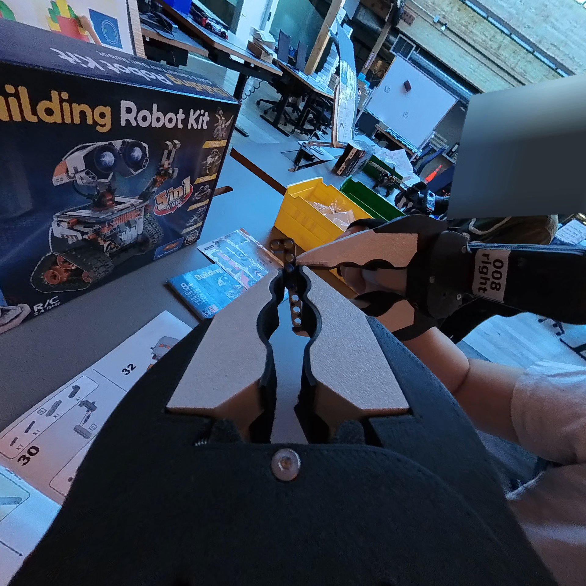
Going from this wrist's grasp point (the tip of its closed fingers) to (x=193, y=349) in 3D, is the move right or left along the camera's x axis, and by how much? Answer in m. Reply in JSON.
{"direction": "left", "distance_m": 0.033}

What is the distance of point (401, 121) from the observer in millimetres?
3200

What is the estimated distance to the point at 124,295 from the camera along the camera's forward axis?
312mm

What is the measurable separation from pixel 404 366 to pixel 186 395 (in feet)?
0.211

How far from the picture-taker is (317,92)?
3809 millimetres

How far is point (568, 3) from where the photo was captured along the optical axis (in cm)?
380.5

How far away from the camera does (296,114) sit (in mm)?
4983

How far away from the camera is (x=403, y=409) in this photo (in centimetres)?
6.4

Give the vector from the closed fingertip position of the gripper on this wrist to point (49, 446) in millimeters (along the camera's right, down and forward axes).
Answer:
(-195, 138, 44)

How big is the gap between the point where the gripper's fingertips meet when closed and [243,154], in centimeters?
80.0

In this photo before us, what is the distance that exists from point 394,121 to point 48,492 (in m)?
4.160

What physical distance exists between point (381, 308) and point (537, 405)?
0.325 m

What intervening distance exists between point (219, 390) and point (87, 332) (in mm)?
283

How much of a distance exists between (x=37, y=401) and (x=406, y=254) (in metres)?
0.333

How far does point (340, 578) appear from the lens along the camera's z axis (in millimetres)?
37

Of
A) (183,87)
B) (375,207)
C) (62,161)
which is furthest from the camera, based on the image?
(375,207)

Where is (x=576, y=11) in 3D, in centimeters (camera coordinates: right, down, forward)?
(439.3, -436.0, 380.3)

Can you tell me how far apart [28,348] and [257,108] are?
5146 mm

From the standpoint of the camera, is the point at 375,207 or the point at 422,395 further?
the point at 375,207

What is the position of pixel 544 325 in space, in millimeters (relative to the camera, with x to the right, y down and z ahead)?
(4046, 523, 3958)

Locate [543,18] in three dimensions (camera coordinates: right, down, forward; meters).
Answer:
(4.033, -4.421, 3.960)

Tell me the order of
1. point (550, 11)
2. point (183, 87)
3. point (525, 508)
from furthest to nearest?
point (550, 11) → point (525, 508) → point (183, 87)

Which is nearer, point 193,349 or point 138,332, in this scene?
point 193,349

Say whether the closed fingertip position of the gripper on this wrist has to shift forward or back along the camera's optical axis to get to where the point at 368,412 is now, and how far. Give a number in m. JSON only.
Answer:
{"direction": "back", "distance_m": 0.089}

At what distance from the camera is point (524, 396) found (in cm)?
34.1

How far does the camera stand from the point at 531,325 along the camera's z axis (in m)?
3.693

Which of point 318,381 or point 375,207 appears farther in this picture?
point 375,207
